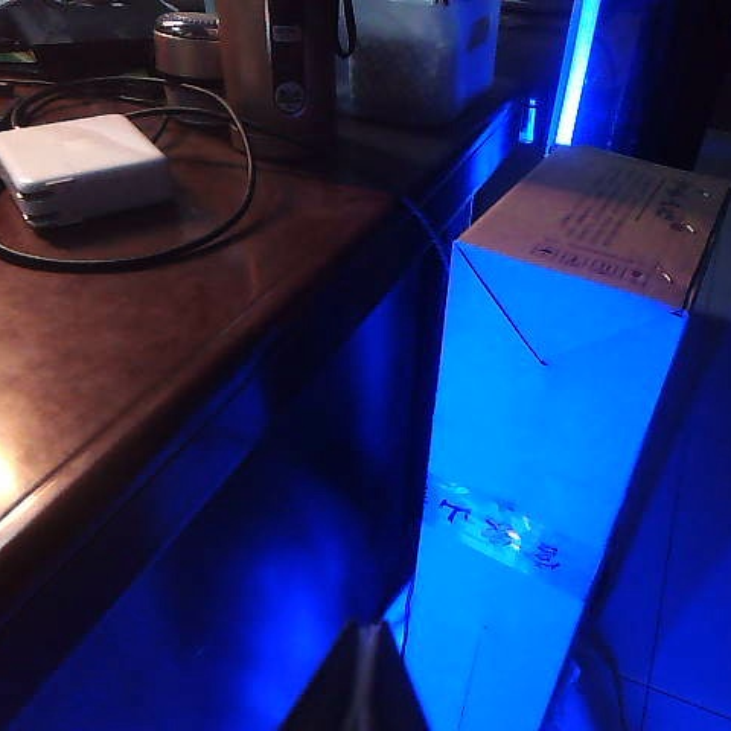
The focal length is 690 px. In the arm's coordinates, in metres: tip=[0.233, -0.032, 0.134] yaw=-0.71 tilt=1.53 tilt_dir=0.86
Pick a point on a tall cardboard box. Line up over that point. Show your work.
Tall cardboard box: at (552, 440)
Going straight down, the gripper lands: below the image
Gap right in the image ≈ 0.074 m
Gap up in the image ≈ 0.224 m
Image right, in the arm's axes = (cos(yaw), sin(yaw)) = (cos(-0.71), sin(-0.71)) = (0.758, -0.652)
Image up, in the arm's axes = (-sin(yaw), cos(yaw)) = (0.652, 0.758)
Move = gap right × image right + gap up × image up = 0.074 × (0.758, -0.652) + 0.224 × (0.652, 0.758) = (0.202, 0.122) m
New position = tip + move = (0.233, -0.032) + (0.202, 0.122) = (0.435, 0.090) m
Distance to move = √(0.202² + 0.122²) = 0.236 m
Lined up before the move (within 0.02 m)? 0.236 ≥ 0.02, so no
